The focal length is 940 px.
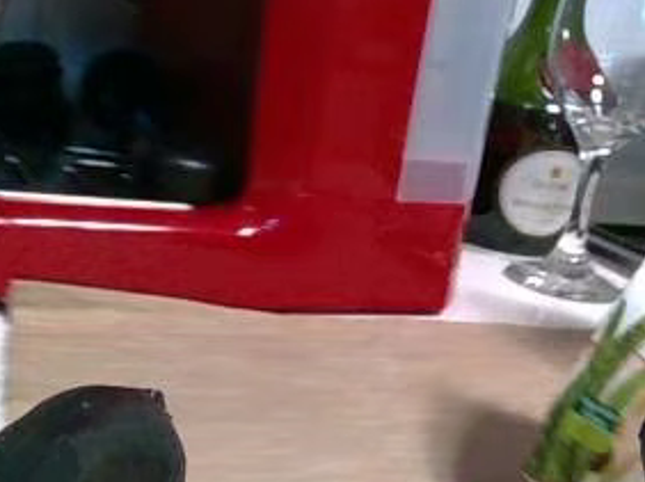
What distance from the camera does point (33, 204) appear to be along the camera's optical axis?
1.136 feet

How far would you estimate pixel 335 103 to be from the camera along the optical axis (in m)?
0.376

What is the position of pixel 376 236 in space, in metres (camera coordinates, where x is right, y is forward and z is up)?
(0.023, 0.398, 0.001)

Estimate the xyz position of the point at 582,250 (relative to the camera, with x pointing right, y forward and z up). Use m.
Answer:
(0.144, 0.514, -0.006)

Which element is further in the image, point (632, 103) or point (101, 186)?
point (632, 103)

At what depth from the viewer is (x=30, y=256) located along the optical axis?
0.340m

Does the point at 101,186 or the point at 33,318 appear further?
the point at 101,186

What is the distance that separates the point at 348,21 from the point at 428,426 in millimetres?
162

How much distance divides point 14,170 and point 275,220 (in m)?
0.112

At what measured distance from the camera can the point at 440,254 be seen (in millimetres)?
415

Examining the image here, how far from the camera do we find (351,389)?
1.058ft

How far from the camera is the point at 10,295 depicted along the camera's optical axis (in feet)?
1.107

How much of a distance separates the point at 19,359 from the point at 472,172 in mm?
215

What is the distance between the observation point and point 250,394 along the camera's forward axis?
0.996ft

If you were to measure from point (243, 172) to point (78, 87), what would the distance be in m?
0.174

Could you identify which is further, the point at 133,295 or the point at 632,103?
the point at 632,103

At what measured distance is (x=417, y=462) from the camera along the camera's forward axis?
0.273 m

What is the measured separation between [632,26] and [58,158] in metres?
0.292

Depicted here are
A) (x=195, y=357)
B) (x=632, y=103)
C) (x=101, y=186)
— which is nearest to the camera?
(x=195, y=357)

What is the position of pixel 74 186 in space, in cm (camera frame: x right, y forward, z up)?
(-10.1, 38.4, 2.2)

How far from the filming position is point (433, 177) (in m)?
0.403

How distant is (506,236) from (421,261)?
16.1 cm

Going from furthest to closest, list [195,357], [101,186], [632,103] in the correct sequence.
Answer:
[632,103] > [101,186] > [195,357]
